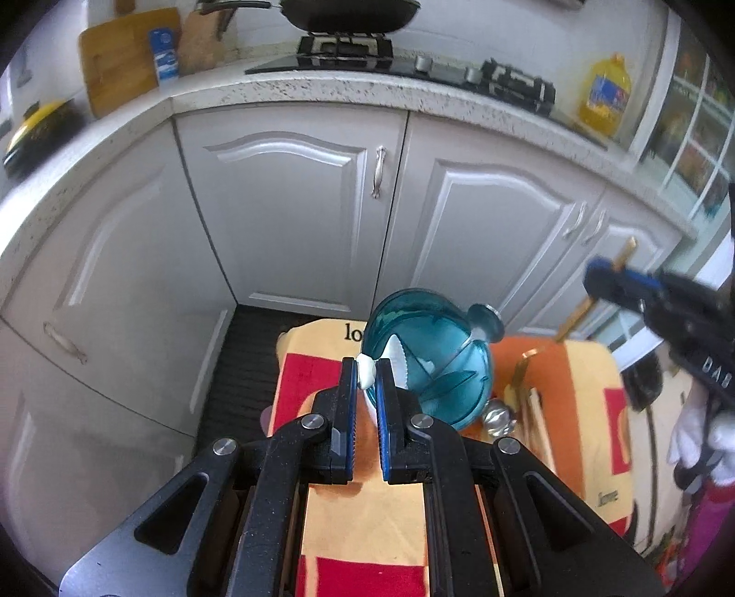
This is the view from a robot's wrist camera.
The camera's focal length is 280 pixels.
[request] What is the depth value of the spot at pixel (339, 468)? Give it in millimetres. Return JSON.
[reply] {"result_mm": 67}
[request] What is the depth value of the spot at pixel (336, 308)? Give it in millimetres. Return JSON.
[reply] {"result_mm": 859}
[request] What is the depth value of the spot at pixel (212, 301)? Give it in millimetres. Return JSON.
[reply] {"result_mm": 732}
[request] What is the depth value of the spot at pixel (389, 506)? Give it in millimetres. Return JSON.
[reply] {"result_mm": 252}
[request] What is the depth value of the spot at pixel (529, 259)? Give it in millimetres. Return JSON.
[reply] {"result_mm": 605}
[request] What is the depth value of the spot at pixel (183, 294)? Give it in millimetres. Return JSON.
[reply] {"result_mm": 573}
